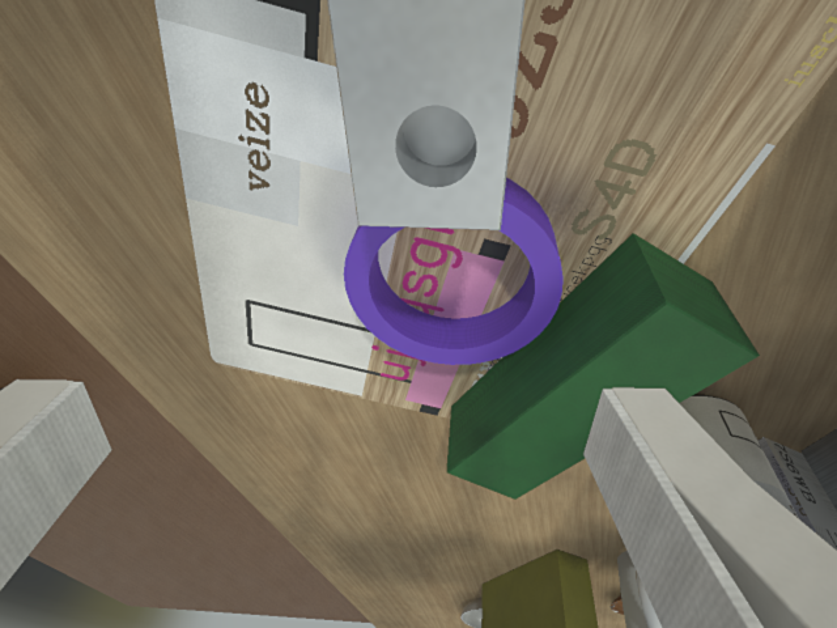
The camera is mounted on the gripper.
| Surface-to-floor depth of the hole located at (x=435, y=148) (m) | 0.015 |
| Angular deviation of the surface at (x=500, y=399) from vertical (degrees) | 0 |
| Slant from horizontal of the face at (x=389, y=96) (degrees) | 0 |
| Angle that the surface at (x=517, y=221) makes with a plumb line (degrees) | 90 |
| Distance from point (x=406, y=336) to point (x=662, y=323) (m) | 0.115 |
